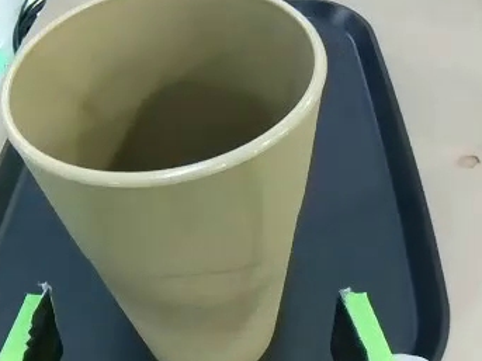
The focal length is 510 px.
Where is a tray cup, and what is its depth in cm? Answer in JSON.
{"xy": [160, 107], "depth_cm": 19.0}
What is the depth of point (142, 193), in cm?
10.3
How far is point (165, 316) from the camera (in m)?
0.161
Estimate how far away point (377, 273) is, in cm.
24.9
